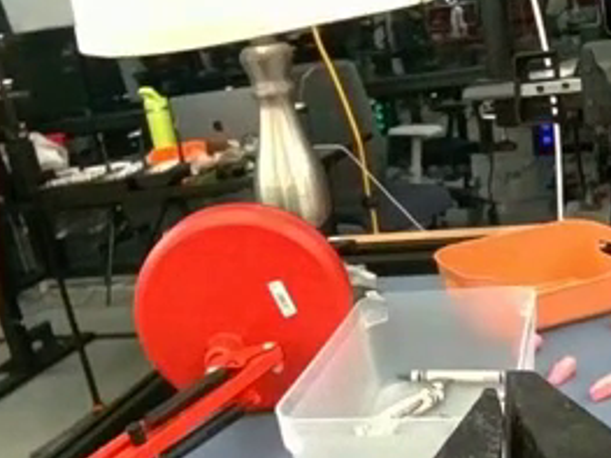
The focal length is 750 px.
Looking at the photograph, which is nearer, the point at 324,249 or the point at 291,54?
the point at 324,249

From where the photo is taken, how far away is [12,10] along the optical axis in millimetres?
3418

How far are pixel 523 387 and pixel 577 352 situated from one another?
1.537 feet

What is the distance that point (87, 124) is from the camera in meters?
3.393

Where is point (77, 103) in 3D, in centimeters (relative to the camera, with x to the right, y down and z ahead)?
(-95.4, -52.8, 343.2)

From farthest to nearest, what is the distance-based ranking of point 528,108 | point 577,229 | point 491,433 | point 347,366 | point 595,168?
point 528,108, point 595,168, point 577,229, point 347,366, point 491,433

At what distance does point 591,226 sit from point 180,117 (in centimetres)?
205.1

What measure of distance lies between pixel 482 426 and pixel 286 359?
437 mm

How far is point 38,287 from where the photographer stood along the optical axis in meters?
3.370

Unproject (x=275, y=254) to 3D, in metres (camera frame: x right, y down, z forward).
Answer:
(-0.018, 0.017, 0.501)

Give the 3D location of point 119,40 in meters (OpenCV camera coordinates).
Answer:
(-0.111, -0.114, 0.491)

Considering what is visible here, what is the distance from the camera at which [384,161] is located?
322.2cm

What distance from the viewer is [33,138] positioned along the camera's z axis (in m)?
2.533

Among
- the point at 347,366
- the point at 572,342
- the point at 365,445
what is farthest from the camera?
the point at 572,342

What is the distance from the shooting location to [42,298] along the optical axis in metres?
3.355

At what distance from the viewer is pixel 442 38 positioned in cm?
356.6

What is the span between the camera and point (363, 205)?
2.604m

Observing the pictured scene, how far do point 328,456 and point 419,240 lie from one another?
1.651 feet

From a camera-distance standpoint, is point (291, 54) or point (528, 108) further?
point (528, 108)

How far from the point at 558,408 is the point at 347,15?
0.407 meters

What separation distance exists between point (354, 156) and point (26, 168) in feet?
3.330

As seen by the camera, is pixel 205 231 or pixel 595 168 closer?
pixel 205 231

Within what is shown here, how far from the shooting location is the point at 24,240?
9.526 ft
